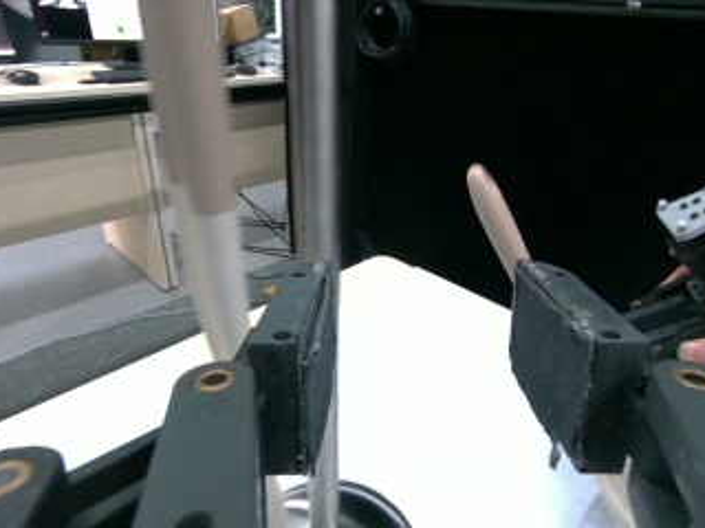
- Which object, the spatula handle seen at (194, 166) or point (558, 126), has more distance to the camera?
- point (558, 126)
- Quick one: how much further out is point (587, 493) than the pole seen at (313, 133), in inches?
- 7.8 inches
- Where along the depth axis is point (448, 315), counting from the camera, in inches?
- 23.0 inches
